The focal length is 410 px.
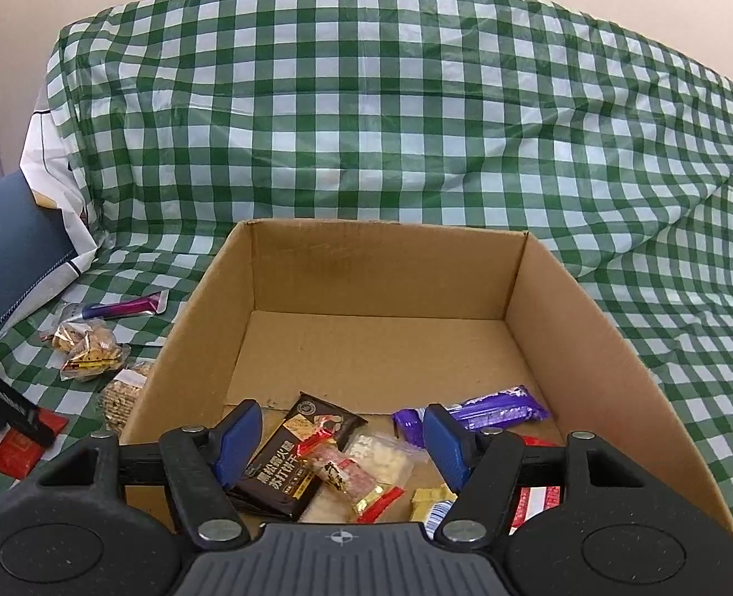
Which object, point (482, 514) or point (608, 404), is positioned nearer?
point (482, 514)

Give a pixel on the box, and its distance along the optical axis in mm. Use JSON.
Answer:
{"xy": [386, 274], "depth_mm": 405}

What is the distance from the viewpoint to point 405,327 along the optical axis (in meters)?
0.417

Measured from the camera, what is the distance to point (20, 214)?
40.0cm

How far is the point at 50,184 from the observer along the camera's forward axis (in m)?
0.441

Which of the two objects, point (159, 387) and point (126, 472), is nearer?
point (126, 472)

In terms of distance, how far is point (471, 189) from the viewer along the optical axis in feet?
1.933

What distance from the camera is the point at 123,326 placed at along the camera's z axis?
42.6 centimetres

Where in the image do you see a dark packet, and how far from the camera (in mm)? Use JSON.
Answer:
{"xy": [292, 457], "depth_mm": 251}

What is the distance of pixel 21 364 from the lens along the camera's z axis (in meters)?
0.348

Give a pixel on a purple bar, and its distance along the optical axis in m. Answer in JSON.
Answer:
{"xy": [486, 413], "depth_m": 0.294}

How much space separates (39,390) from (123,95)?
0.440 meters

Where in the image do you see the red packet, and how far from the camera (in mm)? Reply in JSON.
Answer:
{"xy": [23, 449], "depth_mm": 253}

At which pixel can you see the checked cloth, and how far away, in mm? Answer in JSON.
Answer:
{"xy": [403, 108], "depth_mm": 564}

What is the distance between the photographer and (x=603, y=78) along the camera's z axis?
546mm

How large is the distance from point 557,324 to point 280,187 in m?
0.413

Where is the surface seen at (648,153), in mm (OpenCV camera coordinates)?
(492, -253, 565)

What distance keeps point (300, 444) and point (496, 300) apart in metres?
0.264

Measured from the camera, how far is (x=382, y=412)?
320 millimetres

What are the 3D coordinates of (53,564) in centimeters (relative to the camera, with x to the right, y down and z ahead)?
(-4.4, 3.7, 3.6)

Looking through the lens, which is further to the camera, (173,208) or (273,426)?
(173,208)

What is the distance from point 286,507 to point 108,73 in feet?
2.080
